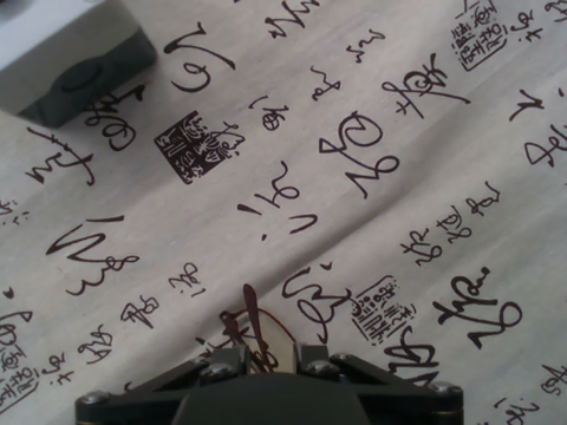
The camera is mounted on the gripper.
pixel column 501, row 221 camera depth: 0.29 m
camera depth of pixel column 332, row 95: 0.29 m
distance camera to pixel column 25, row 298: 0.29 m
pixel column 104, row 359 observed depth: 0.28 m
